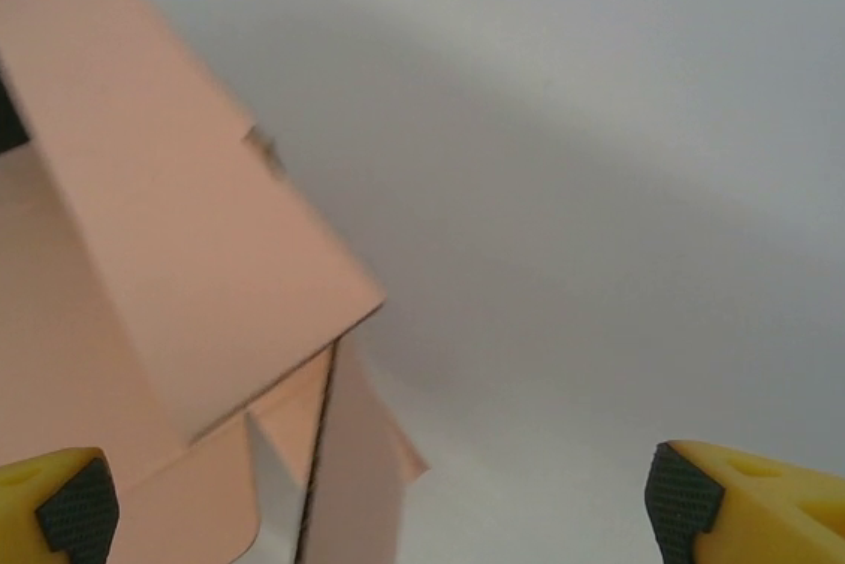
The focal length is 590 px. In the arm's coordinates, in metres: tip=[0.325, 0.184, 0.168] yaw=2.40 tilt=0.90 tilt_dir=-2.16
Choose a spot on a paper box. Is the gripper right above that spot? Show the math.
Paper box: at (121, 286)
Going straight down, the gripper lands at: (458, 500)
Gap right in the picture ≈ -0.052 m
Gap up in the picture ≈ 0.036 m
Picture right, in the arm's axes = (cos(yaw), sin(yaw)) = (cos(2.40), sin(2.40)) = (-0.737, 0.675)
Picture up, in the arm's axes = (-sin(yaw), cos(yaw)) = (-0.675, -0.737)
Move = gap right · picture right + gap up · picture up = -0.052 · (-0.737, 0.675) + 0.036 · (-0.675, -0.737) = (0.014, -0.062) m
New position = tip + move = (0.325, 0.184) + (0.014, -0.062) = (0.339, 0.122) m
Length of the move = √(0.014² + (-0.062)²) = 0.064 m
Lined up (within 0.02 m)? 0.064 ≥ 0.02, so no
